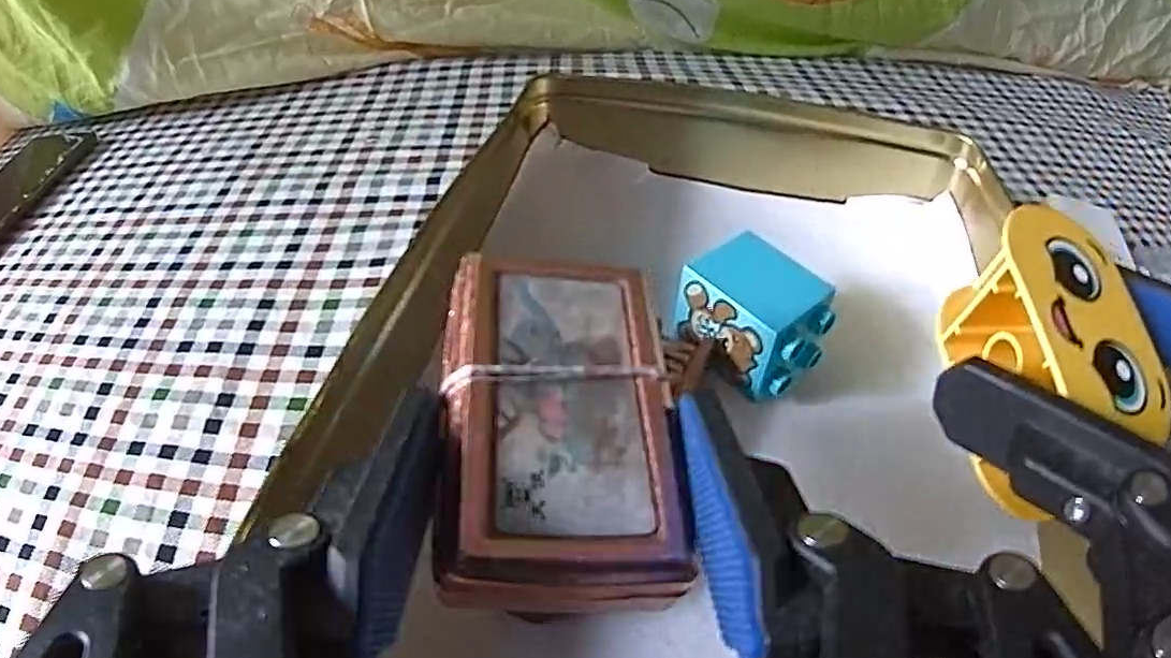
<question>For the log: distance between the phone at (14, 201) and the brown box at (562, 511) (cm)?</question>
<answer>38.3 cm</answer>
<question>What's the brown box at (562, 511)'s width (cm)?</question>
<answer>3.8 cm</answer>
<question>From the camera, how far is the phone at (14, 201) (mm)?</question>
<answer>291 mm</answer>
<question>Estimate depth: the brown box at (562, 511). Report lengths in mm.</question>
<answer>98 mm</answer>
